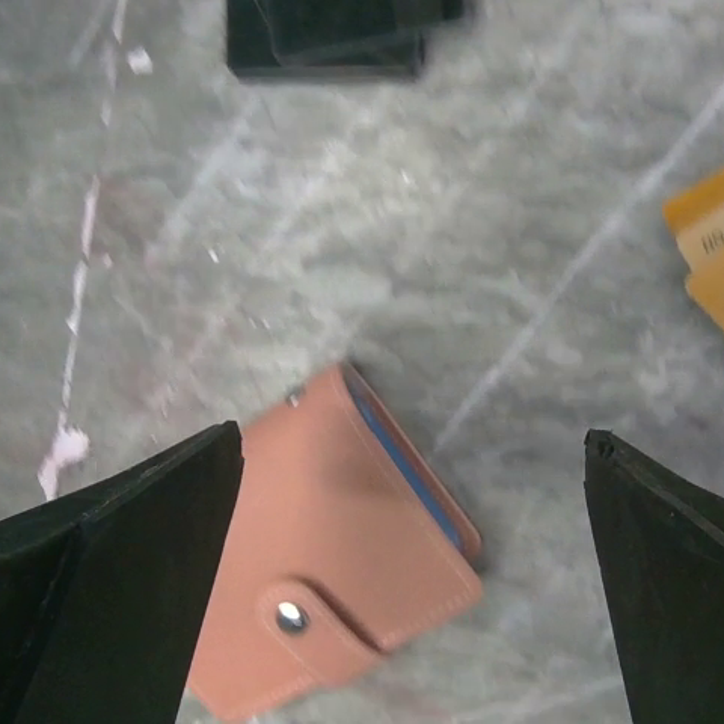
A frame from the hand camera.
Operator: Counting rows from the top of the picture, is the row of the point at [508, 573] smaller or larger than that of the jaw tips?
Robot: larger
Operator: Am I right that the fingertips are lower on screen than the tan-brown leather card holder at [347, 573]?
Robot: no
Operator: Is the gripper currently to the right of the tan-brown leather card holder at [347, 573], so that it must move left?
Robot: yes
